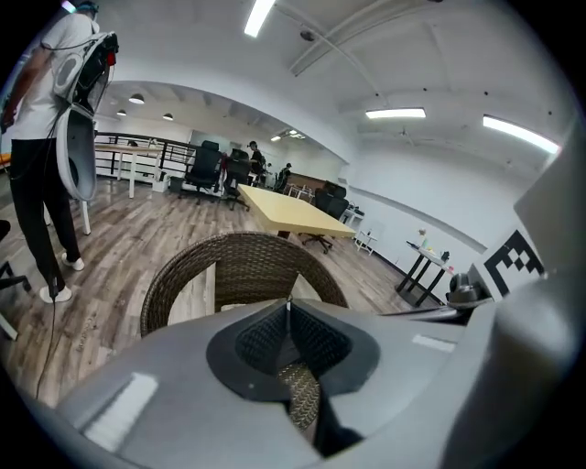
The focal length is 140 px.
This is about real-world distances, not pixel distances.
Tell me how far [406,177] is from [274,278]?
13.130 ft

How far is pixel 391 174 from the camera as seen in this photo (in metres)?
3.015

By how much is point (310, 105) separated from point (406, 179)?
299.0cm

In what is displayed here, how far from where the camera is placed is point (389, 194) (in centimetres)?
307.3

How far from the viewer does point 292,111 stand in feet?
8.579

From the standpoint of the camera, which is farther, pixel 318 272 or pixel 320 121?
pixel 320 121

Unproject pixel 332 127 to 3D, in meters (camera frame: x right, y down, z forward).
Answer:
(1.184, -2.859, 3.170)

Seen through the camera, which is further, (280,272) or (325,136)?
(325,136)

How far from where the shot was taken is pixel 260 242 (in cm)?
44.1

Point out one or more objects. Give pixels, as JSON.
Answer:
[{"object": "person", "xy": [46, 137]}]

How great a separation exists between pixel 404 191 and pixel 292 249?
378.2 cm

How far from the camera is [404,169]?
2726 mm

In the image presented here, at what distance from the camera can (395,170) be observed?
2925mm

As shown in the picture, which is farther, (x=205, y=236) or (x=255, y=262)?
(x=205, y=236)

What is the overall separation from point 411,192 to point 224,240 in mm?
3950

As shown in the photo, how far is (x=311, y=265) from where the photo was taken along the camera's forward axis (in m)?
0.464

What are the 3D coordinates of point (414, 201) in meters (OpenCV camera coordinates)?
(2.940, -0.699, 2.560)

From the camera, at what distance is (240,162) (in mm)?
2089
